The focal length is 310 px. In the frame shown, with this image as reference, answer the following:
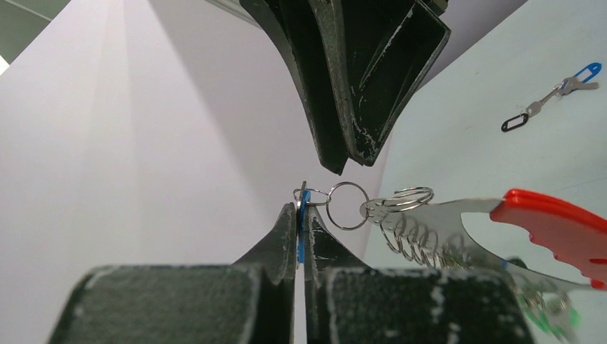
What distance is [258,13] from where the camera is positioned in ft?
0.603

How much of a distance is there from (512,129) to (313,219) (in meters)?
0.518

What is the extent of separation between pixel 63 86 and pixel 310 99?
0.758 metres

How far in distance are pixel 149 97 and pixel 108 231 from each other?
0.323 m

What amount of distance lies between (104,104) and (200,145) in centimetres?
22.7

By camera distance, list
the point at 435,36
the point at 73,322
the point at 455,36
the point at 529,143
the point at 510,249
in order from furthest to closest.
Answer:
the point at 455,36
the point at 529,143
the point at 510,249
the point at 435,36
the point at 73,322

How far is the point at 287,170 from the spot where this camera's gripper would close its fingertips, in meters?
0.663

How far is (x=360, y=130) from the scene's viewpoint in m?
0.150

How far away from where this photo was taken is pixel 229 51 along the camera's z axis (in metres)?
0.851

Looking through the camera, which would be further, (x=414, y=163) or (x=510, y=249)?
(x=414, y=163)

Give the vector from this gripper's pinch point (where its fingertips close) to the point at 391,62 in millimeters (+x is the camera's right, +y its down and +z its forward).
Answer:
(46, -75, 9)

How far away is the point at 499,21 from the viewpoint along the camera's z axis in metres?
0.689

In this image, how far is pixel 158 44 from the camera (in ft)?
2.565

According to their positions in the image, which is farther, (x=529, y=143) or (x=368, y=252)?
(x=368, y=252)

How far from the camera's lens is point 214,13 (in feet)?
2.844

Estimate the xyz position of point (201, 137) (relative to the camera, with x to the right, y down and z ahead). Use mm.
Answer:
(-256, -85, 755)

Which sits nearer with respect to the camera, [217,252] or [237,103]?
[217,252]

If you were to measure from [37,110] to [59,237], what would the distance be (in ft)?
0.904

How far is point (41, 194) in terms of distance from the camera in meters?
0.608

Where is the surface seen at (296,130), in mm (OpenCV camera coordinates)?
(-25, -115, 853)

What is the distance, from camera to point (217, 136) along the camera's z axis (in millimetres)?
770

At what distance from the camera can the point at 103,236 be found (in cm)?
62.7

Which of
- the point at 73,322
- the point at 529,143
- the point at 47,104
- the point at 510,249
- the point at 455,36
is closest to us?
the point at 73,322

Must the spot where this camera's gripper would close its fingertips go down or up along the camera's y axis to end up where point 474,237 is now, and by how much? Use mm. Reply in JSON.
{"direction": "down", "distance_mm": 84}

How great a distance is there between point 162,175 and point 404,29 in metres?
0.665

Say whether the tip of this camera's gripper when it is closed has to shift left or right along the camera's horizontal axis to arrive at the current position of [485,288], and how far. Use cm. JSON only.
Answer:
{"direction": "right", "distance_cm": 2.1}

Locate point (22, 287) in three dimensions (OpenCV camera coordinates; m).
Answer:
(-0.522, 0.212, 0.563)
